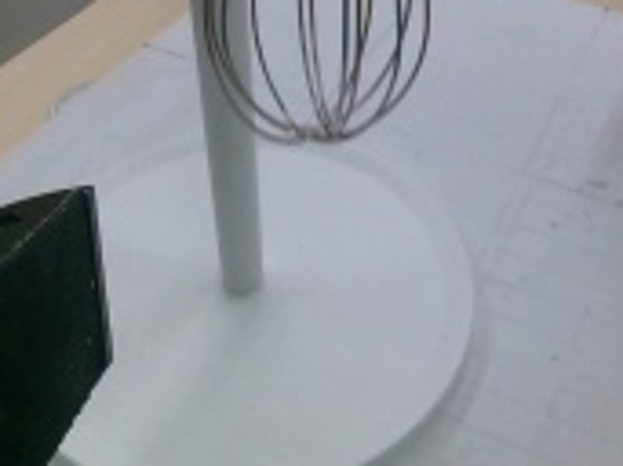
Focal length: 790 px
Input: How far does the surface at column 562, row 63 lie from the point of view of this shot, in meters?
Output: approximately 0.498 m
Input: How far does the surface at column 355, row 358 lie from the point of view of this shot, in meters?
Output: approximately 0.334 m
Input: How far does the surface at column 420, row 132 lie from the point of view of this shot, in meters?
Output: approximately 0.451 m
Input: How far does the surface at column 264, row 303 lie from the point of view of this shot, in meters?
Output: approximately 0.355 m
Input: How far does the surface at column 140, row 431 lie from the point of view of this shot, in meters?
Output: approximately 0.314 m
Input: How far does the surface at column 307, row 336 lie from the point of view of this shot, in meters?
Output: approximately 0.342 m
